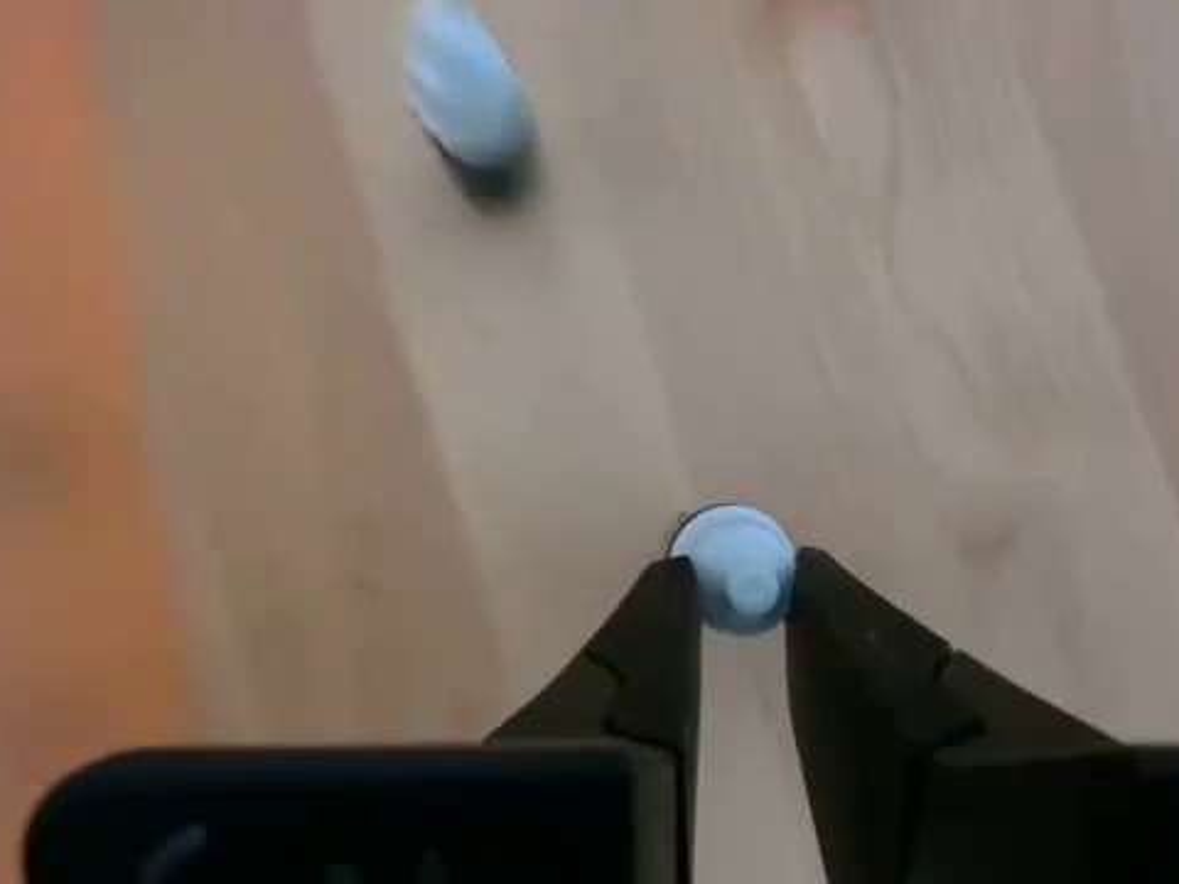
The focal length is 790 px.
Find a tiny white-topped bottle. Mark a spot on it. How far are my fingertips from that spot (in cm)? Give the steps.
Where the fingertips would meet: at (739, 582), depth ~ 10.9 cm
Tiny white-topped bottle: at (465, 89), depth ~ 12.4 cm
Forward = object depth - fingertip depth = 12.4 - 10.9 = 1.5 cm
Right of the fingertips ~ -4.2 cm
Down from the fingertips ~ -7.5 cm
Distance = sqrt(forward**2 + right**2 + down**2) = sqrt(1.5**2 + (-4.2)**2 + (-7.5)**2) = 8.7 cm
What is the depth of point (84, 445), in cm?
15.7
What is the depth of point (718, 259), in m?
0.162
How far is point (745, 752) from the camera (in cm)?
15.2
